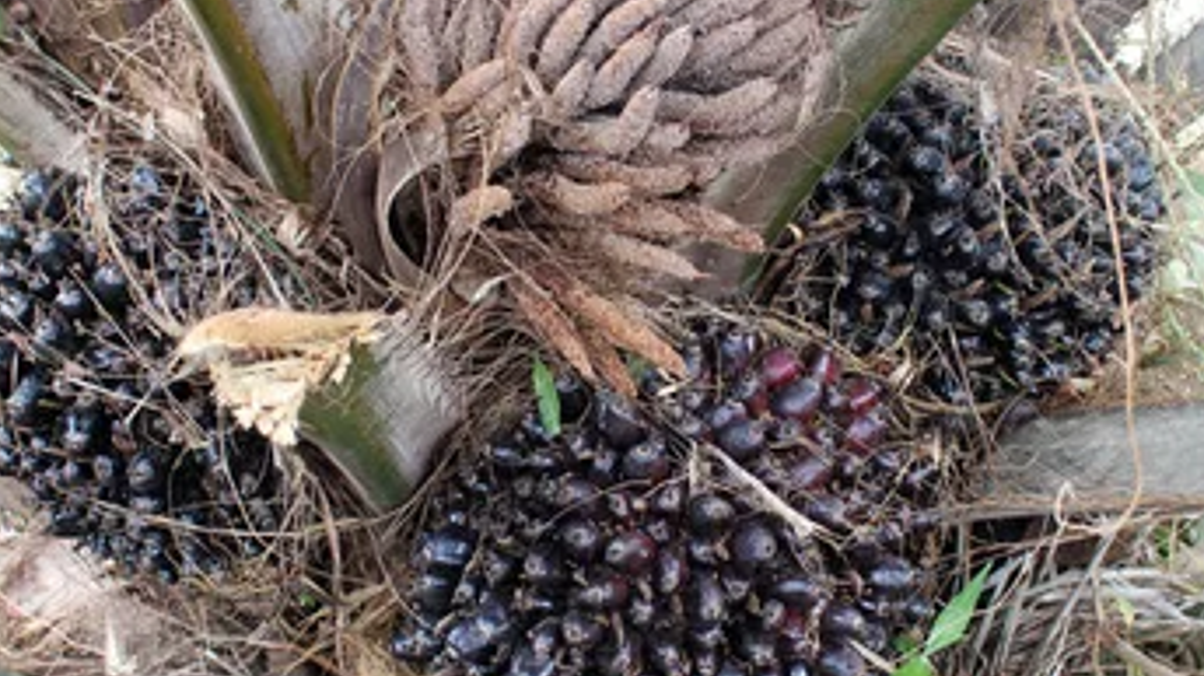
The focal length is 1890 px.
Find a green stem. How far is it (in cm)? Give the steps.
Location: (383, 418)
Edge pixels: (355, 485), (421, 341)
Apparent size = √((421 - 355)² + (485 - 341)²) = 158 px
Physical size ≈ 8.9 cm
Distance from the camera = focal length × physical size / apparent size = 1890 × 8.9 / 158 = 106.5 cm
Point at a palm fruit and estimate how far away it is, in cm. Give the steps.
Location: (680, 565)
Edge pixels: (421, 670), (939, 453)
Apparent size = √((939 - 421)² + (670 - 453)²) = 562 px
Physical size ≈ 32.1 cm
Distance from the camera = focal length × physical size / apparent size = 1890 × 32.1 / 562 = 108.0 cm
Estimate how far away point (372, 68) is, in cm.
101.0
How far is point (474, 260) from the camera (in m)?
1.024
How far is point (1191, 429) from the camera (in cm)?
112.9
